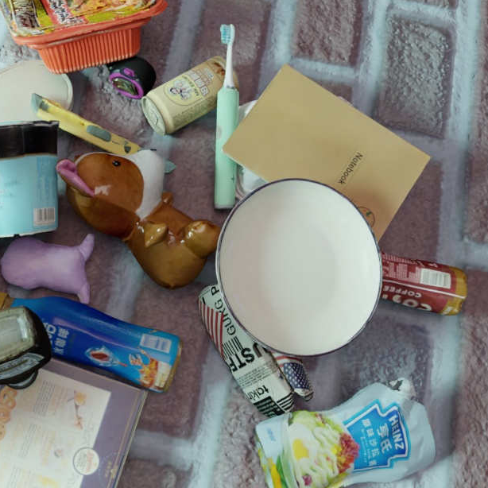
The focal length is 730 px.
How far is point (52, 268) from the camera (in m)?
0.821
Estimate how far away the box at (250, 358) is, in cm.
81.9
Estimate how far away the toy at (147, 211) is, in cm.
82.3
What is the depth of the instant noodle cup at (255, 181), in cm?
90.1
